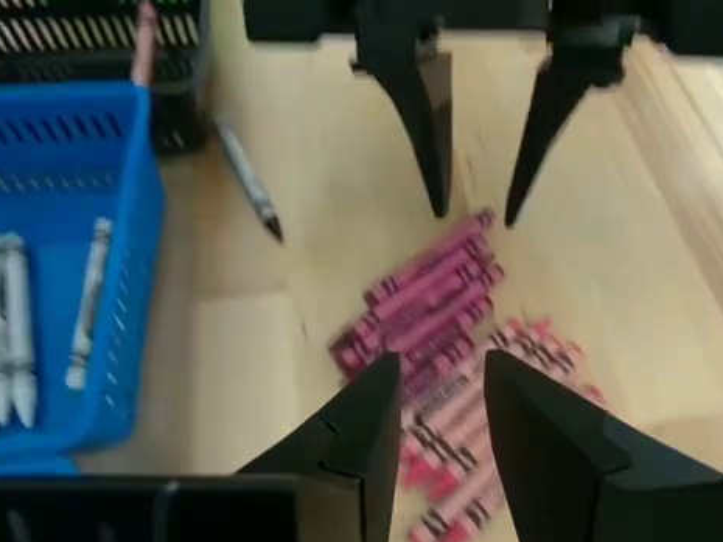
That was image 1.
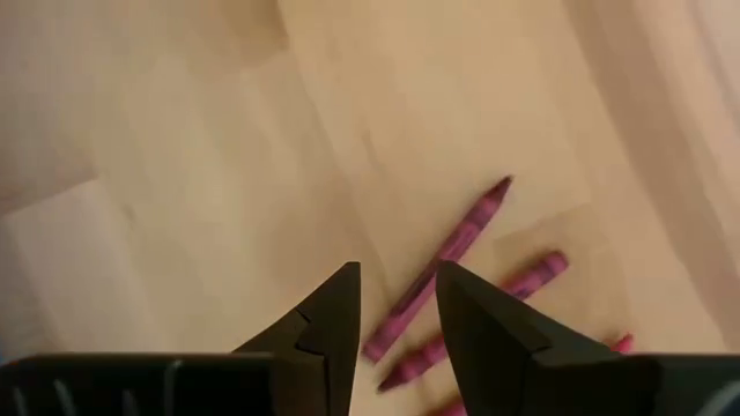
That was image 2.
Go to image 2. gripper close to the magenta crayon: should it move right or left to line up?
right

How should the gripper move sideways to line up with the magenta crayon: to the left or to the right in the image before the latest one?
right

